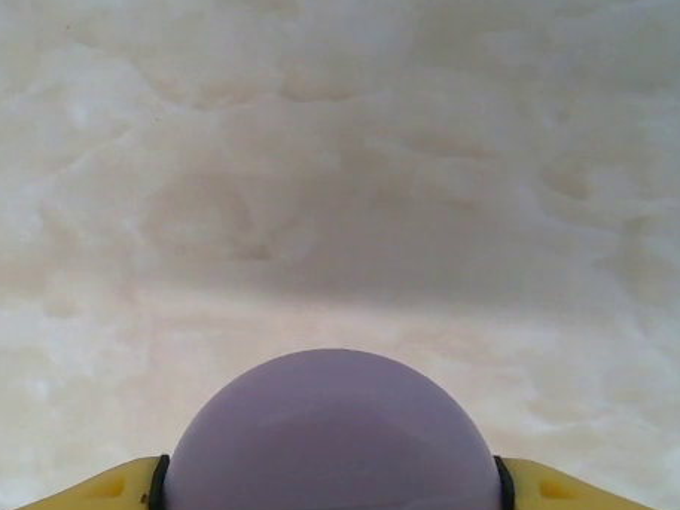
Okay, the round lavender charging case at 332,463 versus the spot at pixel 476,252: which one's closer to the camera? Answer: round lavender charging case at 332,463
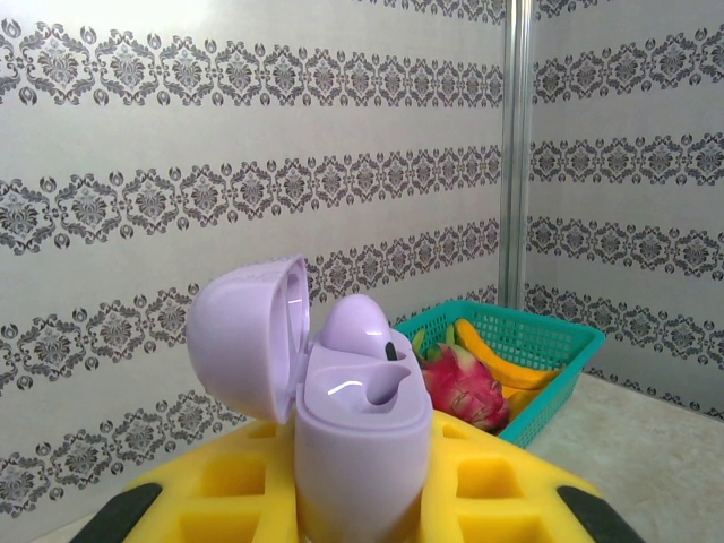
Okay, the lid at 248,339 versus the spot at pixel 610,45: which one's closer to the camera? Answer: lid at 248,339
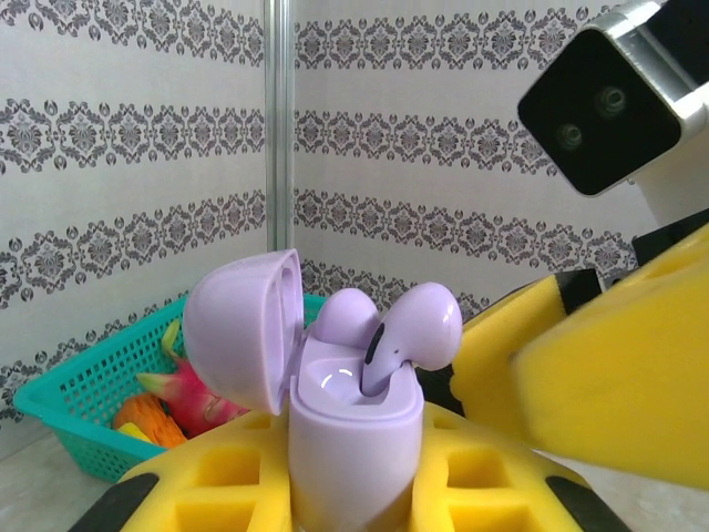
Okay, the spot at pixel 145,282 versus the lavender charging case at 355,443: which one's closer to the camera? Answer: lavender charging case at 355,443
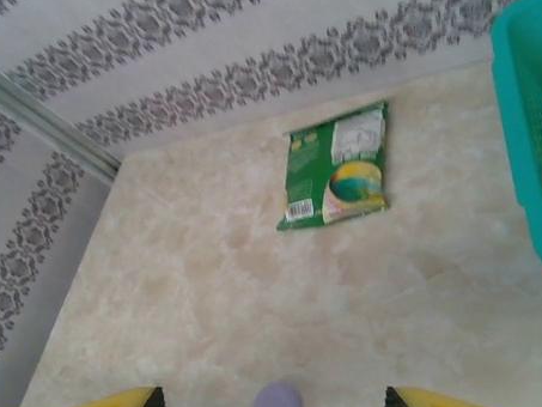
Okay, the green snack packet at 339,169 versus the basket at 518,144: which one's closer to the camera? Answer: basket
